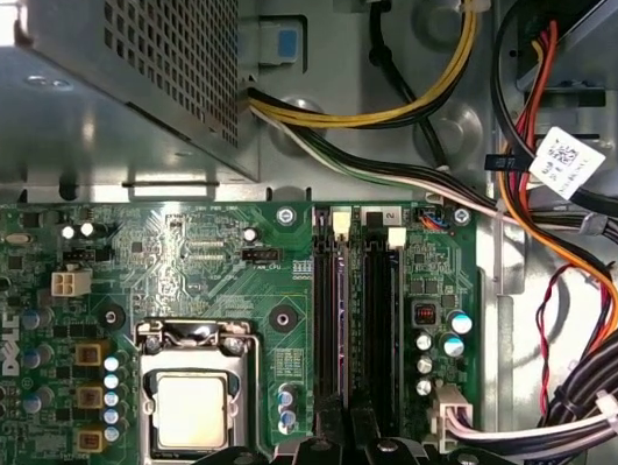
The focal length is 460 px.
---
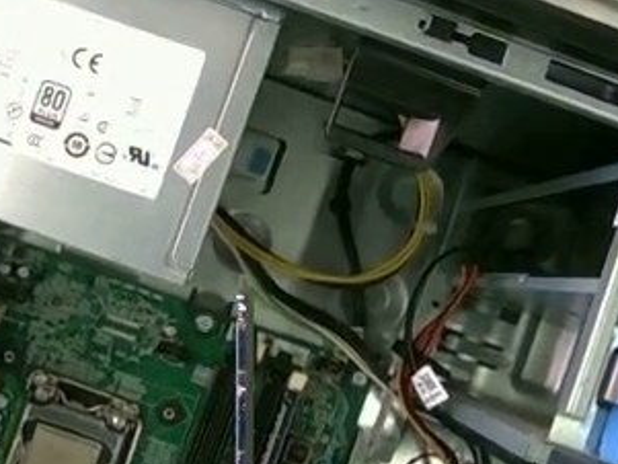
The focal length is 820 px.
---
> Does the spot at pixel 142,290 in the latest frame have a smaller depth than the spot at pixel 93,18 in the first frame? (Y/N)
N
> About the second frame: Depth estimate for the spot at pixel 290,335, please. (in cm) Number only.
36.4
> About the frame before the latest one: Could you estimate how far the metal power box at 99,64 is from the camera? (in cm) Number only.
7.2
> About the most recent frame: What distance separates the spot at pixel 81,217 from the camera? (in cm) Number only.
21.4
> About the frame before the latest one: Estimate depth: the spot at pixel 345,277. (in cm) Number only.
18.0
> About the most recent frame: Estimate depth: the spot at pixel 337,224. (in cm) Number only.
37.6
